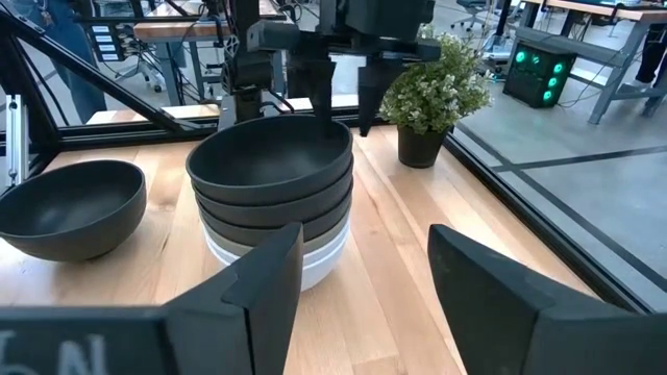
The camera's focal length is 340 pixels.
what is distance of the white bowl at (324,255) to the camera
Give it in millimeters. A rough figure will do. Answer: Its depth is about 303 mm.
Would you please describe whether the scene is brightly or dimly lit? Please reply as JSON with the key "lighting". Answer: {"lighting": "bright"}
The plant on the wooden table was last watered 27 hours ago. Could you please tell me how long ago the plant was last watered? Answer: 27 hours ago
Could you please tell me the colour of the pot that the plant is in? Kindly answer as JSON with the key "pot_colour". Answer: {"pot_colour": "black"}
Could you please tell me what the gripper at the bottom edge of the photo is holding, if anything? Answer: Nothing; its jaws are empty.
